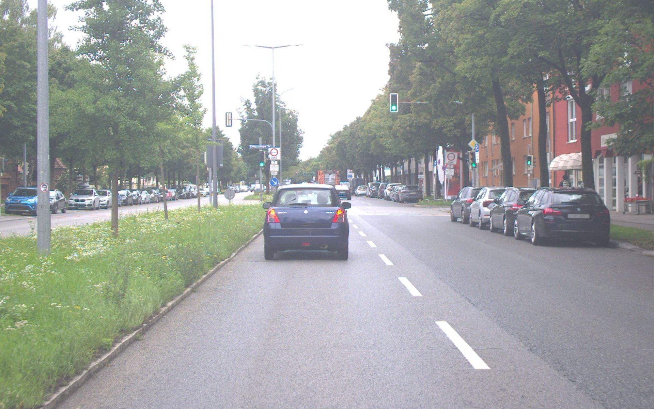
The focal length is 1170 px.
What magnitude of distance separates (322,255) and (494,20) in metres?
16.4

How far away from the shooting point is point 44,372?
25.6ft

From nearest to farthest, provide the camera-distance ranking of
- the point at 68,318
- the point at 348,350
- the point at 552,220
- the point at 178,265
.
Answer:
the point at 68,318, the point at 348,350, the point at 178,265, the point at 552,220

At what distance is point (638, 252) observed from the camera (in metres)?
27.4

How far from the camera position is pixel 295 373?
31.4 ft

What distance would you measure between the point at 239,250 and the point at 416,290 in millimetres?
7522

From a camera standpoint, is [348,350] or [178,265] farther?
[178,265]

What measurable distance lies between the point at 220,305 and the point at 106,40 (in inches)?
412

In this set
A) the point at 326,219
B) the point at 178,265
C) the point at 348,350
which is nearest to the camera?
the point at 348,350

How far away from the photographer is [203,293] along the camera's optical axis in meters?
15.8

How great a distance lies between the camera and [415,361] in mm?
10265

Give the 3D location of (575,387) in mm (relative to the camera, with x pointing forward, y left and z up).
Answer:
(8938, -1918, -1425)

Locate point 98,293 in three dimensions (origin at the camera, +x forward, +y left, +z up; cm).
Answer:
(1146, 222, -90)

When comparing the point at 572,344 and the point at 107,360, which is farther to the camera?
the point at 572,344

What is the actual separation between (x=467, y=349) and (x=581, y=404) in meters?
2.53

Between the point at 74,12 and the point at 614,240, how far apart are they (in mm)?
13685

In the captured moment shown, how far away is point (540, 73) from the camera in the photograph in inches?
1462

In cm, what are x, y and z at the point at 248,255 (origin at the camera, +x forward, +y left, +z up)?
(2462, 160, -115)

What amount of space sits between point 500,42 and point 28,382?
30.2 meters

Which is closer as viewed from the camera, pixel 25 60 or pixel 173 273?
pixel 173 273

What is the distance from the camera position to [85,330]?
8793 mm

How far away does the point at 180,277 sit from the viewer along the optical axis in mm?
14640

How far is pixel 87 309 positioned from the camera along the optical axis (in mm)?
10111
